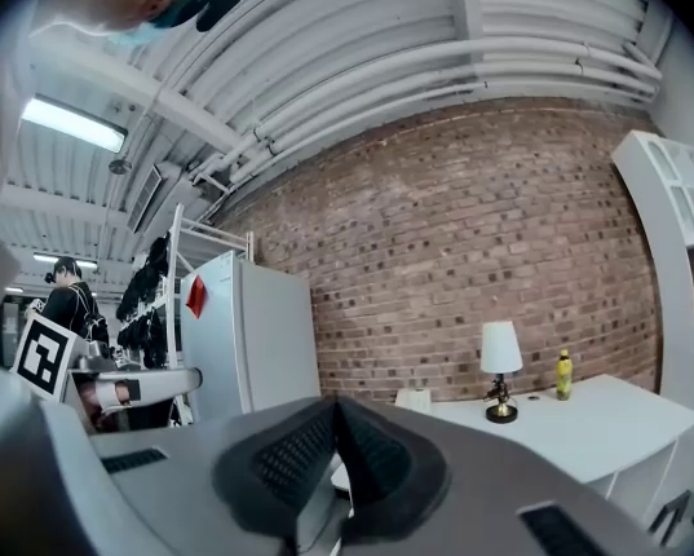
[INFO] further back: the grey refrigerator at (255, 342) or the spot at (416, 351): the spot at (416, 351)
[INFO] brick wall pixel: (468, 226)
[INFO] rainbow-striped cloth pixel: rainbow-striped cloth not visible
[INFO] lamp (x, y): (500, 353)
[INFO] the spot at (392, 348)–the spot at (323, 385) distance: 0.512 meters
